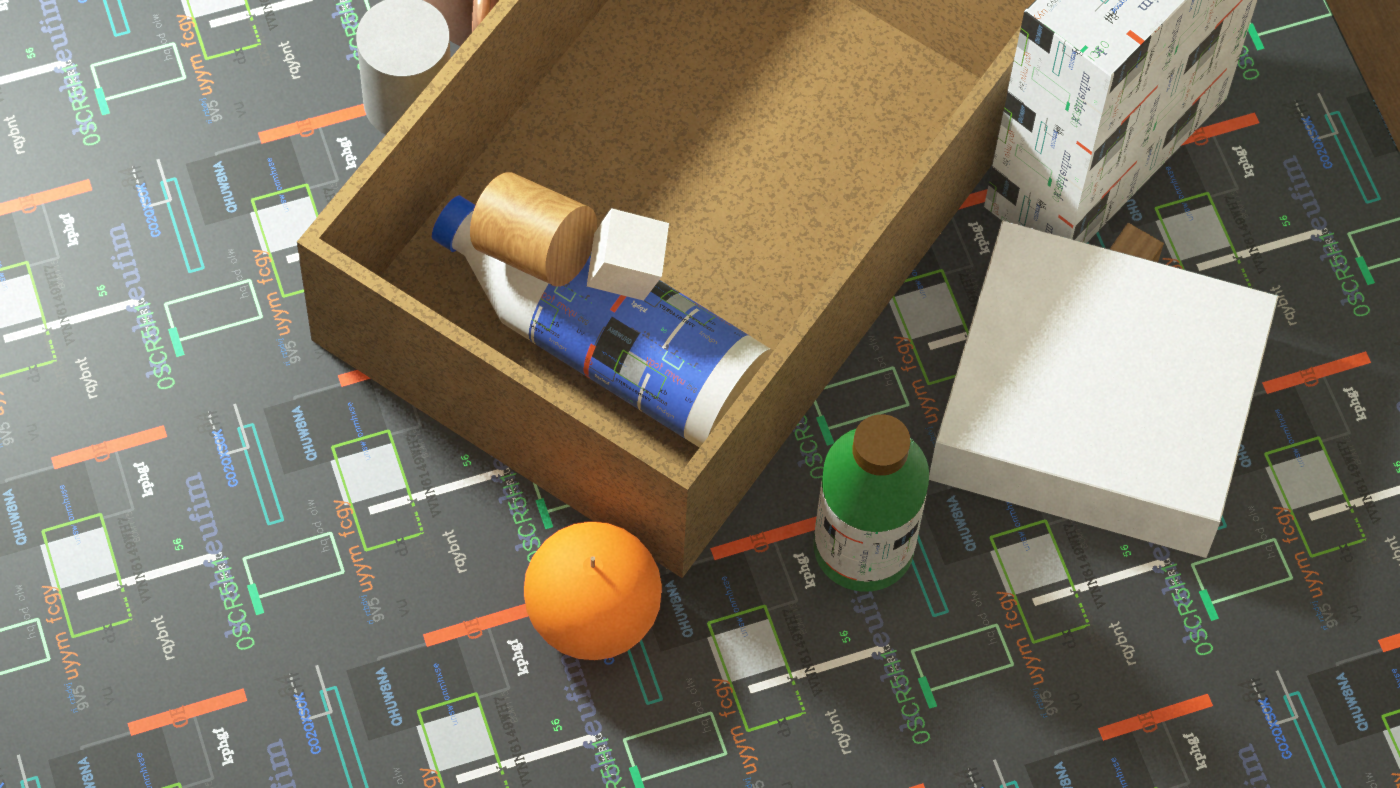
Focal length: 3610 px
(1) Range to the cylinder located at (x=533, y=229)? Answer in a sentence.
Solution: The distance between the lens and the cylinder located at (x=533, y=229) is 1.98m.
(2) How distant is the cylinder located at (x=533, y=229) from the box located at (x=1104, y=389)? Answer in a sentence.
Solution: The 3D distance between the box located at (x=1104, y=389) and the cylinder located at (x=533, y=229) comes to 0.33m.
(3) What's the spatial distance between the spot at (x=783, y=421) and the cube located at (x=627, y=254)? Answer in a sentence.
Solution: As the crow flies, the spot at (x=783, y=421) to the cube located at (x=627, y=254) is 0.14m.
